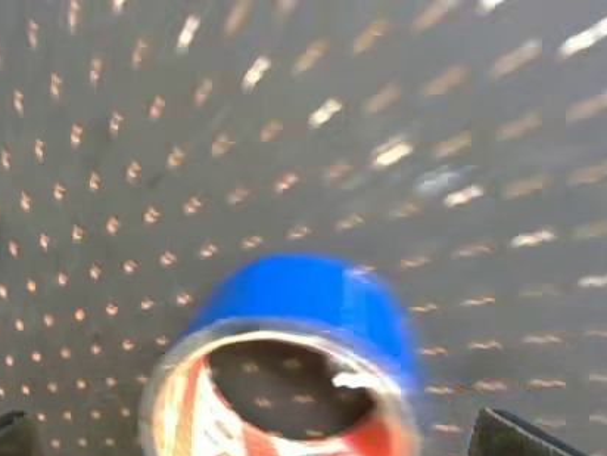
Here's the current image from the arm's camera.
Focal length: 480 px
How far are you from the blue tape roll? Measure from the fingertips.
100 mm
